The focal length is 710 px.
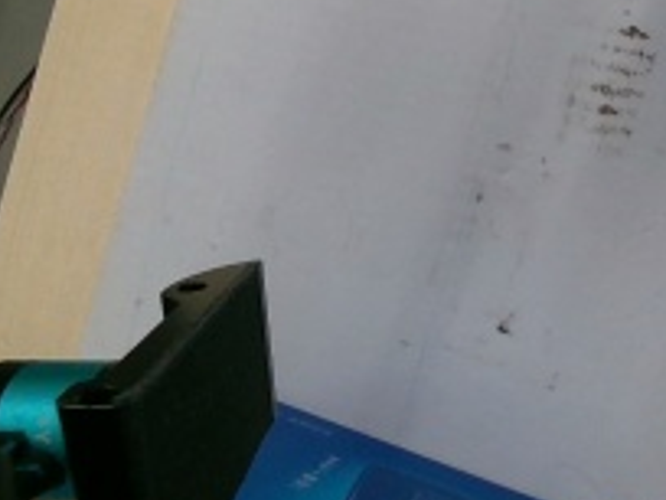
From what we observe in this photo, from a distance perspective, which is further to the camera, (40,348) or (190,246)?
(40,348)

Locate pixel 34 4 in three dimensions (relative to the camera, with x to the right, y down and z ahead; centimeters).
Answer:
(-48.7, -40.7, 132.1)

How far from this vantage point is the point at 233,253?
1.456 feet

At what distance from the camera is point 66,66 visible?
0.502 meters

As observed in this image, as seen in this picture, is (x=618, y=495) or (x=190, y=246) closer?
(x=618, y=495)

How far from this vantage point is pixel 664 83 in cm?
37.0

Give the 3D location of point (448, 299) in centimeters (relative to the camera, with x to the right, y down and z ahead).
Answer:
(6.7, 2.8, 40.3)

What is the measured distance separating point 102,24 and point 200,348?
0.455 metres

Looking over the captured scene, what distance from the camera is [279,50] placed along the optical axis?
17.28 inches

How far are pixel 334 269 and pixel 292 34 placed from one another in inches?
5.55

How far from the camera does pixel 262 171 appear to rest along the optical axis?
0.439 meters

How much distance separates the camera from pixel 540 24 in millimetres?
392

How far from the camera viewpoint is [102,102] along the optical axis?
49.3 cm

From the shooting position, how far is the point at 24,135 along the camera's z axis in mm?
511

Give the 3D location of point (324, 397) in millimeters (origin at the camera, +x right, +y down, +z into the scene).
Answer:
(-4, 87, 424)

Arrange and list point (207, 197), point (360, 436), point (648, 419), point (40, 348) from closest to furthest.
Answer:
point (648, 419)
point (360, 436)
point (207, 197)
point (40, 348)

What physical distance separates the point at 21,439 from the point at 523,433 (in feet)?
1.146

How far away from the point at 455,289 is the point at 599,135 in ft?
0.389

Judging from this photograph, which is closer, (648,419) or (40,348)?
(648,419)

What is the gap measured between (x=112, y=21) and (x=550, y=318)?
0.334 metres

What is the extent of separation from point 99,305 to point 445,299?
21.5 centimetres

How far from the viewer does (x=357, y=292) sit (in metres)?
0.420

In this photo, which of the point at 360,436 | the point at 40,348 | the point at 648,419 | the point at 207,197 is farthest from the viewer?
the point at 40,348
